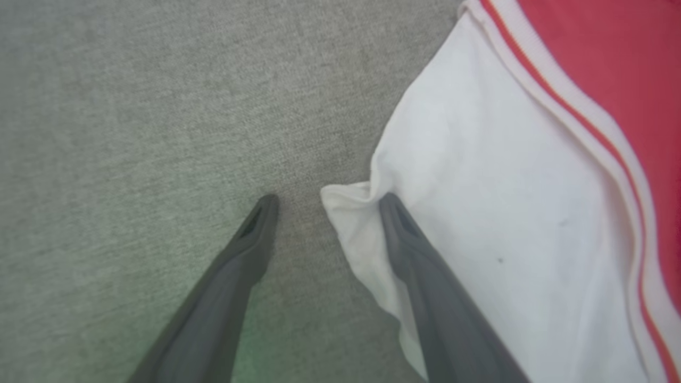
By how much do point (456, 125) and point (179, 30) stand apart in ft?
0.36

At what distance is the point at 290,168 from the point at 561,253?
107 mm

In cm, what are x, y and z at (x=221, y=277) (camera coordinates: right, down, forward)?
(-3.1, 2.4, 6.7)

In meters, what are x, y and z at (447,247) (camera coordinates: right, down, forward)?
(0.039, 0.024, 0.094)

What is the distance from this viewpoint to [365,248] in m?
0.09

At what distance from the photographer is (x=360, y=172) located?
0.09 metres

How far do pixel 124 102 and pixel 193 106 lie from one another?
0.03m

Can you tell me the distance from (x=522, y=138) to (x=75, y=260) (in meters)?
0.17

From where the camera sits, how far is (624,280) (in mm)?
95

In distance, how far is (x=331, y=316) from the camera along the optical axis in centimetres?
9.2

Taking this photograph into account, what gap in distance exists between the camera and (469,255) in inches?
3.72

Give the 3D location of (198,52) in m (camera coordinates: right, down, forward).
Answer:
(-0.053, -0.049, 0.096)

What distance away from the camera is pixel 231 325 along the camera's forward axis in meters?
0.06

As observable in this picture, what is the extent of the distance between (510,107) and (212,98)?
11.2cm

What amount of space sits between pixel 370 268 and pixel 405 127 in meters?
0.05

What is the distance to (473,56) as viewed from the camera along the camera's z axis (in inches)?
3.88

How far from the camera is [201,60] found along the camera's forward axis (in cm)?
9.6

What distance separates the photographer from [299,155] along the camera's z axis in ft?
0.31
